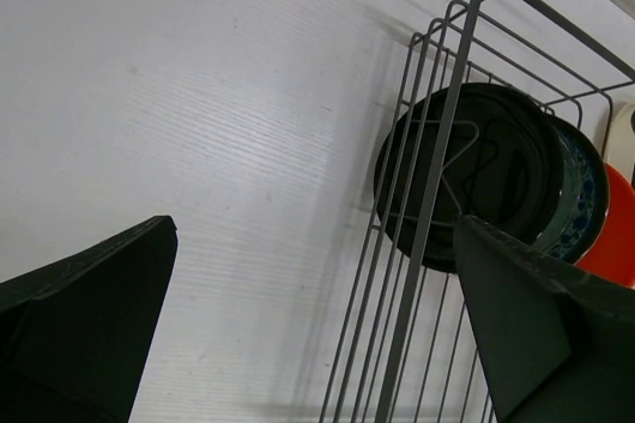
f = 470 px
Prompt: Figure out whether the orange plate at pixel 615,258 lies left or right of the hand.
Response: right

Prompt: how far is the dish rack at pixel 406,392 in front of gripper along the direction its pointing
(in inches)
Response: approx. 1.4 in

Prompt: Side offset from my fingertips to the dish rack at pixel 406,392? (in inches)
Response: 3.1 in to the right

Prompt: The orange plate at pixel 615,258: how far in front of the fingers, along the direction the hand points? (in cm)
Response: approx. 8.9 cm

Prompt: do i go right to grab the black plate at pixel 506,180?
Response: yes

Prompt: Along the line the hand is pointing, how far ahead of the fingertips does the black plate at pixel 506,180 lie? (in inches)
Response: approx. 5.2 in

